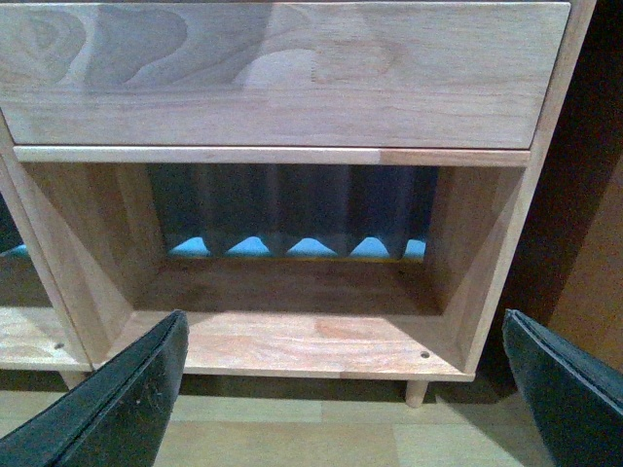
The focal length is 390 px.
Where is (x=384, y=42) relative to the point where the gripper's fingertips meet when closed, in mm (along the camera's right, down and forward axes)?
(60, -205, 258)

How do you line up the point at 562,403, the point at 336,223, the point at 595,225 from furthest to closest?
1. the point at 336,223
2. the point at 595,225
3. the point at 562,403

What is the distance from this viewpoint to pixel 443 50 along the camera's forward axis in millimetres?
360

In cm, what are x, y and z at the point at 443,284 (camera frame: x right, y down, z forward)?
(23.0, 8.1, 67.5)

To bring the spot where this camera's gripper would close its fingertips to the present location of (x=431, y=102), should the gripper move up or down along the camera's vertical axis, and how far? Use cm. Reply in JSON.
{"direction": "up", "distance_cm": 15.5}

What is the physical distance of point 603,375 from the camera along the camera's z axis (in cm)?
7.5

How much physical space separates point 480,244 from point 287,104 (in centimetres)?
31.2

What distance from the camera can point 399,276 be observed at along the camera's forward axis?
0.777 metres

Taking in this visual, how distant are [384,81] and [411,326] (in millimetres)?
417

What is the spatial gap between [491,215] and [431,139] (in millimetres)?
150

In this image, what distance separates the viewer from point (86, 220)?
21.09 inches

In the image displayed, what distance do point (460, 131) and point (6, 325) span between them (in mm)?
746

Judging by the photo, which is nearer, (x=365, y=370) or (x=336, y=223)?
(x=365, y=370)

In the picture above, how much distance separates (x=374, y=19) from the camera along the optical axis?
350 mm

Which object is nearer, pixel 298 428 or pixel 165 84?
pixel 165 84

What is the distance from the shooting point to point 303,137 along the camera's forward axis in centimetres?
40.3

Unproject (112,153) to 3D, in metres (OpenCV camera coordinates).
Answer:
(-0.211, -0.090, 0.409)

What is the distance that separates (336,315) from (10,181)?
1.621ft

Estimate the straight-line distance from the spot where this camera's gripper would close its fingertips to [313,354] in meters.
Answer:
0.522

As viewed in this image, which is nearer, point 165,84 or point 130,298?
point 165,84

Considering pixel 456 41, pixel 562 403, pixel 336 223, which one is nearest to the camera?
pixel 562 403

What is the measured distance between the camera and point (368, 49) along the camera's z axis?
36.1cm

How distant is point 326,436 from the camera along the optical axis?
0.645 metres

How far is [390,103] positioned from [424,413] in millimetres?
546

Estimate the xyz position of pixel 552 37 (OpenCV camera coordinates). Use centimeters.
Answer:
(22.4, -18.6, 35.6)

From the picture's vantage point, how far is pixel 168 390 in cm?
8.9

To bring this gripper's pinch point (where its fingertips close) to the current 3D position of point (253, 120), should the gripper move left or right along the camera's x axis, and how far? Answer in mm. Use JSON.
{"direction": "left", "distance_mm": 67}
